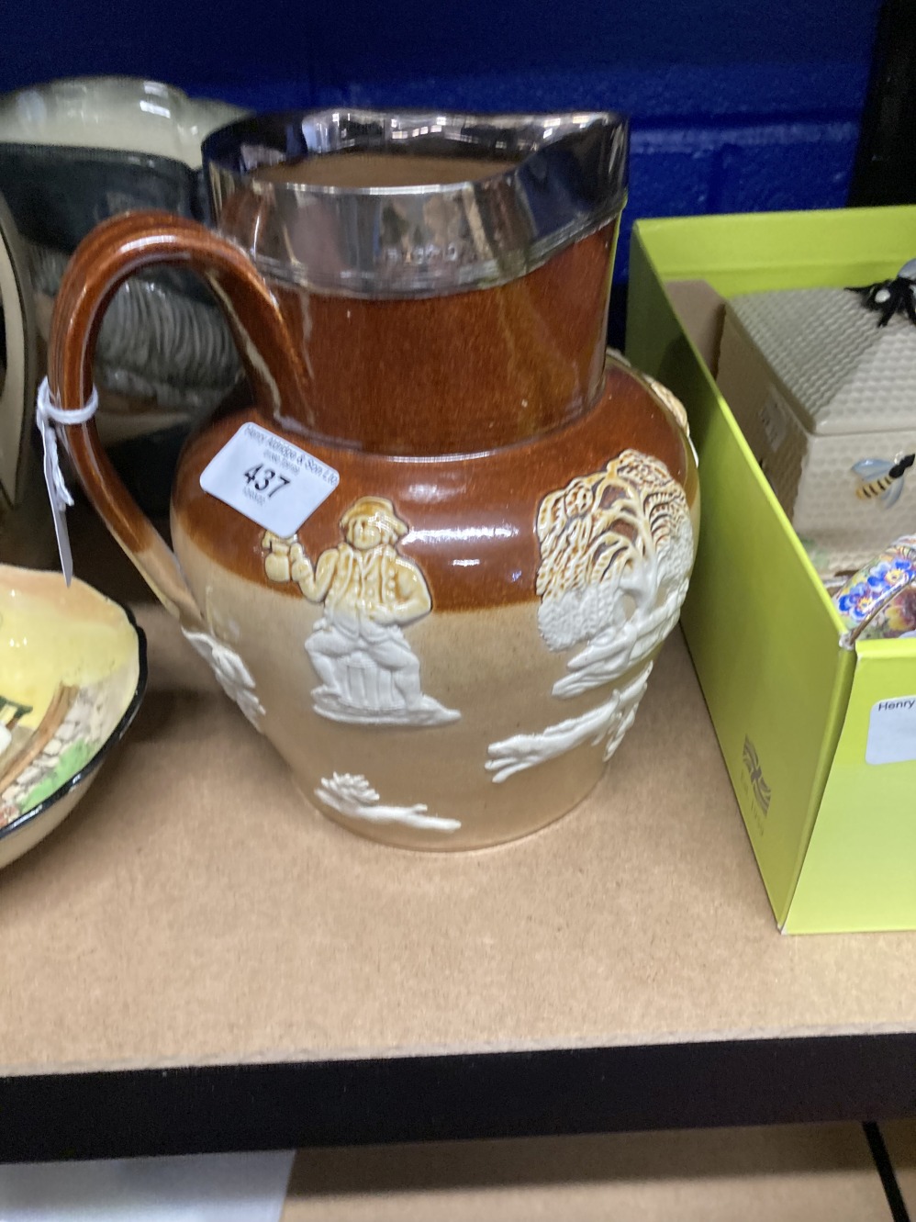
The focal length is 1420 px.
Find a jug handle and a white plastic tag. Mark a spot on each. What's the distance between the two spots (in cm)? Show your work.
Jug handle: pixel (81, 339), depth ≈ 42.5 cm
White plastic tag: pixel (52, 464), depth ≈ 45.2 cm
Difference in the image plane ≈ 3.8 cm
Depth difference = 45.2 - 42.5 = 2.7 cm
Total distance = √(difference in the image plane² + depth difference²) = √(3.8² + 2.7²) = 4.7 cm
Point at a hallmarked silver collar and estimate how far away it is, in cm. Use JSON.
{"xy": [416, 217], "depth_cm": 39.5}
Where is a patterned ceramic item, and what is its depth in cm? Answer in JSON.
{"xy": [416, 461], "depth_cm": 43.8}
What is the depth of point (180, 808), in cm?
54.9
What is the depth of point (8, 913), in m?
0.509
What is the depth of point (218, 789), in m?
0.557
